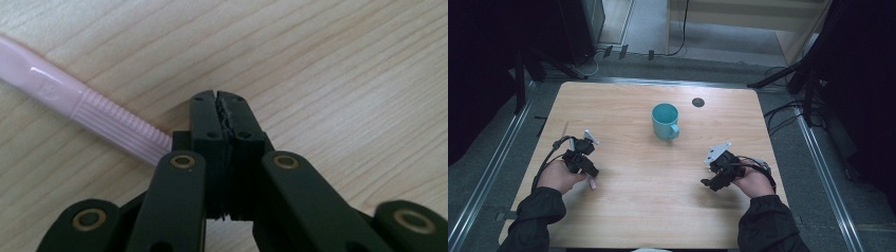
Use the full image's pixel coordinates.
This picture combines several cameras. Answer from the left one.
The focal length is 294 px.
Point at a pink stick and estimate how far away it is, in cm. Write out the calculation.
Position in the image: (54, 92)
Edge pixels: (22, 89), (40, 57)
Size in pixels = sqrt((40 - 22)**2 + (89 - 57)**2) = 37 px
Actual size ~ 1.2 cm
Distance from the camera = focal length * actual size / size in pixels = 294 * 1.2 / 37 = 9.5 cm
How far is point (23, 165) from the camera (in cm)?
10.0
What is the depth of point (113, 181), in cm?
10.7
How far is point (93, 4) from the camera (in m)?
0.10
